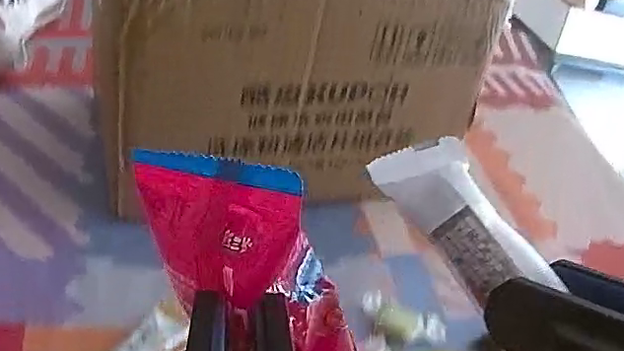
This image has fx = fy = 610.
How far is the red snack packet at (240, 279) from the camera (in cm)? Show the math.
Actual size: about 3.1 cm
Opposite edges: (178, 300), (315, 254)
Size in the image = sqrt((315 - 178)^2 + (300 - 254)^2) = 145 px
Distance from the camera = focal length * actual size / size in the image = 610 * 3.1 / 145 = 13.0 cm
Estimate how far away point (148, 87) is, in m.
0.300
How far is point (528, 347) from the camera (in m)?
0.126
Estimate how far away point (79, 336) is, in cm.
28.8
